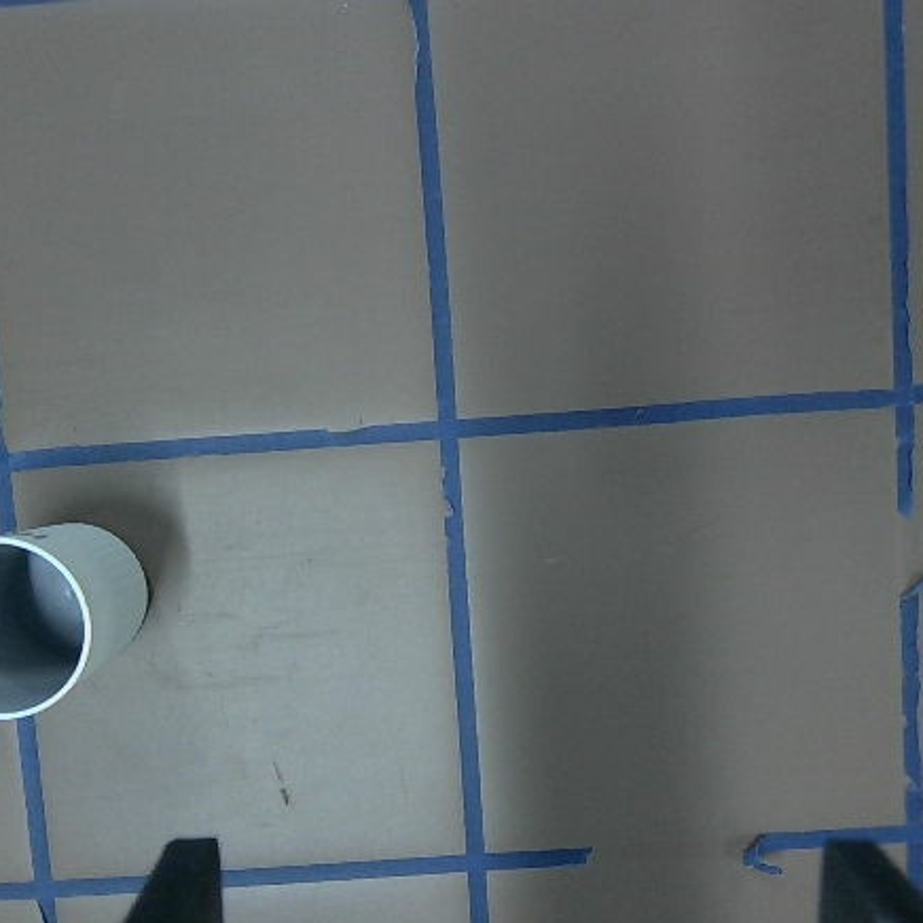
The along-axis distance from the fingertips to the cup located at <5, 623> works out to 0.351 m.
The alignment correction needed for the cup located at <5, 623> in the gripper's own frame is 0.239 m left and 0.038 m down.
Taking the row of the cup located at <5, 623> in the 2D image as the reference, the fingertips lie below it.
